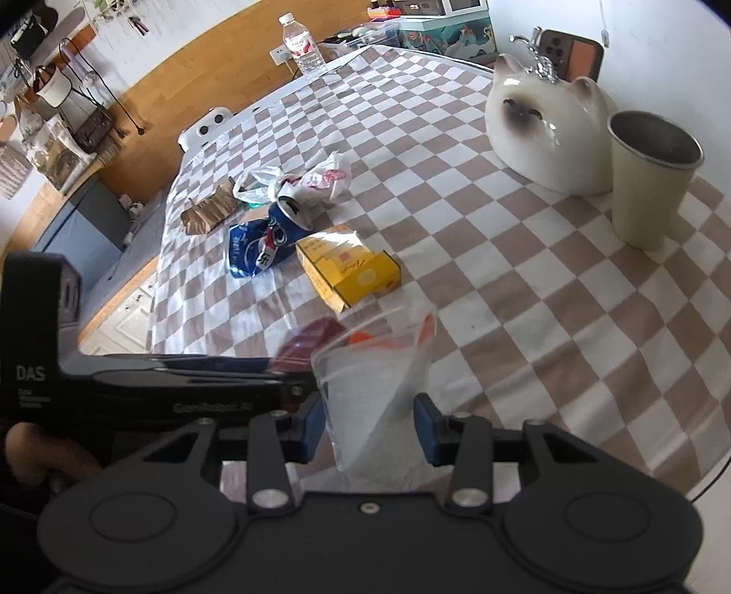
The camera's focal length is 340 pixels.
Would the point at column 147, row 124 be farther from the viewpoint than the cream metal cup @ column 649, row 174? Yes
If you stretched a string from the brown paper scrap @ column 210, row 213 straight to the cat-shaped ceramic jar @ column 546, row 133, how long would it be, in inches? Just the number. 17.3
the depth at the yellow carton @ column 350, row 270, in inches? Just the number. 11.2
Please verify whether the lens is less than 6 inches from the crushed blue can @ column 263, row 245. No
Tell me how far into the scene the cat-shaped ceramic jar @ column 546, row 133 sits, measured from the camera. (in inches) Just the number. 9.6
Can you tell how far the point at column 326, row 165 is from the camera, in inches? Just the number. 13.4
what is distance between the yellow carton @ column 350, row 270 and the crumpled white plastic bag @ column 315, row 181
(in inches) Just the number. 5.0
